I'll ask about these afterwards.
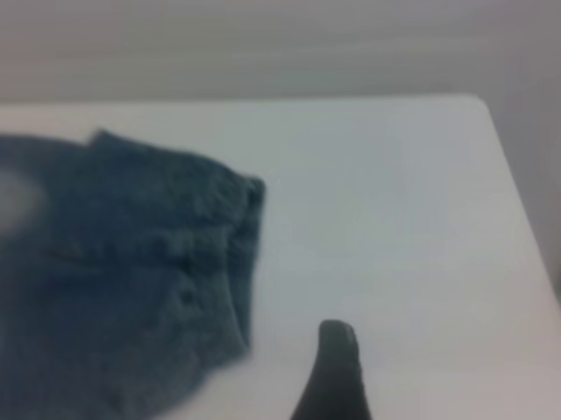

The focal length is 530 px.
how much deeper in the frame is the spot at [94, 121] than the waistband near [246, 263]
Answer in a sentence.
The front-to-back separation from the waistband near [246, 263] back to the spot at [94, 121] is 7.1 in.
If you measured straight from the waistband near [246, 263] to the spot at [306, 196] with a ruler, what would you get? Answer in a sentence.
The actual distance between the waistband near [246, 263] and the spot at [306, 196] is close to 4.8 in.
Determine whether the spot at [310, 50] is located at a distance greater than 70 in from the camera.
No.
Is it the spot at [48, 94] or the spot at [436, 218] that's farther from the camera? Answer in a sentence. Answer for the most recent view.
In terms of distance to the camera, between the spot at [48, 94] and the spot at [436, 218] the larger belongs to the spot at [48, 94].
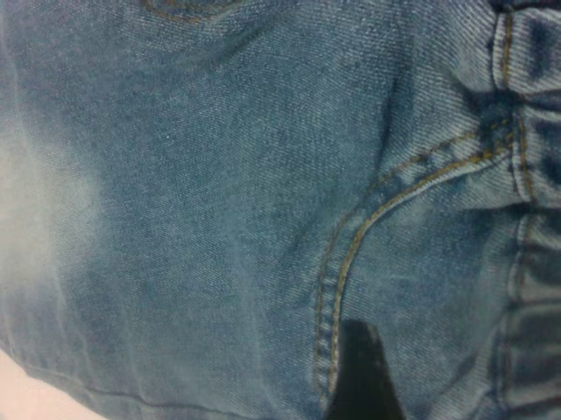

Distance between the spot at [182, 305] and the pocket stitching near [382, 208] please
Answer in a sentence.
A straight line from the spot at [182, 305] to the pocket stitching near [382, 208] would be 4.2 in long.
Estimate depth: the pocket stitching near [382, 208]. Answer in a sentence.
The camera sees the pocket stitching near [382, 208] at a depth of 6.2 in.
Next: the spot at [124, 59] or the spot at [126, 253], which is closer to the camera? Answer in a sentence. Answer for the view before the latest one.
Of the spot at [124, 59] and the spot at [126, 253], the shallower in depth is the spot at [126, 253].
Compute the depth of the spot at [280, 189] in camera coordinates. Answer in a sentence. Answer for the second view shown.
The distance between the lens and the spot at [280, 189] is 7.1 in.
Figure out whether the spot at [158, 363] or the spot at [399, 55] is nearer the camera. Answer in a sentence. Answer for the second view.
Depth-wise, of the spot at [399, 55] and the spot at [158, 363], the nearer is the spot at [399, 55].
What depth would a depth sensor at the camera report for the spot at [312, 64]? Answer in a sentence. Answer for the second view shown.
The camera sees the spot at [312, 64] at a depth of 6.5 in.
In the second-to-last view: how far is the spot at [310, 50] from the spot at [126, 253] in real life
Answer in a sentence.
The distance separating the spot at [126, 253] and the spot at [310, 50] is roughly 16.3 in.
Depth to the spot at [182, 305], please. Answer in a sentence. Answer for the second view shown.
Along the camera's viewing axis, the spot at [182, 305] is 9.0 in out.
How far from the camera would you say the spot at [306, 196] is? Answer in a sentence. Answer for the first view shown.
The spot at [306, 196] has a depth from the camera of 25.3 in.
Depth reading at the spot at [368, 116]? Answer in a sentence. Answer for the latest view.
From where the picture was taken, the spot at [368, 116] is about 6.1 in away.
